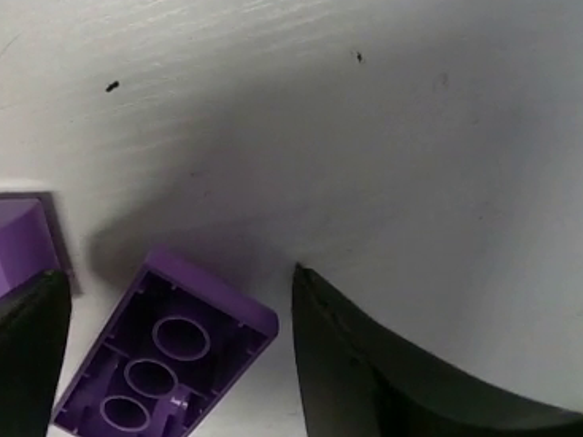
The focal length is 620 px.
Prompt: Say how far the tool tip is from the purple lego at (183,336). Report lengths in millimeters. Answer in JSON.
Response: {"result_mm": 14}

